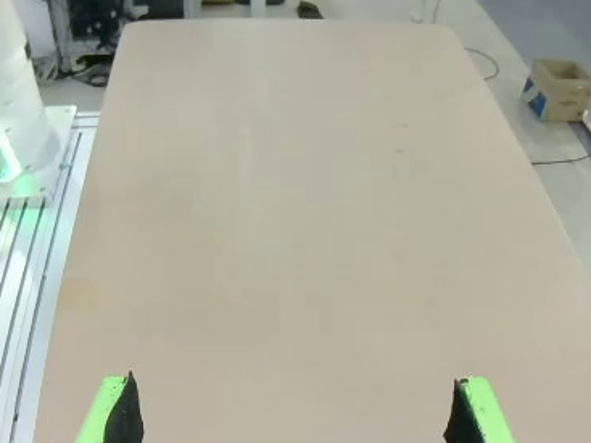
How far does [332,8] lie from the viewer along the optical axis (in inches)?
127.45

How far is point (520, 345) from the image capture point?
56.4cm

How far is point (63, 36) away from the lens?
2133 millimetres

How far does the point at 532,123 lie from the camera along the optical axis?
2.49 metres

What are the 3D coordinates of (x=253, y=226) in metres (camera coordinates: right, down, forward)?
(-0.047, 0.006, 0.651)

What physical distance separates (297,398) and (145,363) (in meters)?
0.15

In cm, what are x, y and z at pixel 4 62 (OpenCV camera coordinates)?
(-41.3, -23.1, 73.1)

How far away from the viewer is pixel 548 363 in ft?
1.80

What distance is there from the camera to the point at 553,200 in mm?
2117

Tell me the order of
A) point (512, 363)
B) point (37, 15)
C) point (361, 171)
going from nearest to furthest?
point (512, 363)
point (361, 171)
point (37, 15)

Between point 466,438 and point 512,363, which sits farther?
point 512,363

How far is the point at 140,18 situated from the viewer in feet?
8.72

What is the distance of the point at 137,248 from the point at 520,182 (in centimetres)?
49.8

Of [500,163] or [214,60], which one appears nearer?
[500,163]

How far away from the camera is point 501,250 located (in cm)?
65.4

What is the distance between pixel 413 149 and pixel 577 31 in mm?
3264

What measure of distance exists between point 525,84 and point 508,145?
2.07 meters

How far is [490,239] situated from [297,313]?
258mm

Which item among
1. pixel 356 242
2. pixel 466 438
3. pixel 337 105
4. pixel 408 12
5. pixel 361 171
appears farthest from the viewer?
pixel 408 12

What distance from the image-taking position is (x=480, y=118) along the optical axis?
83.2 cm

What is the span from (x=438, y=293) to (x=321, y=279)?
5.04 inches

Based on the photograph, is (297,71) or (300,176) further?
(297,71)

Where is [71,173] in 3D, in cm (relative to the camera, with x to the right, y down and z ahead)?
(-36.6, -8.0, 89.6)
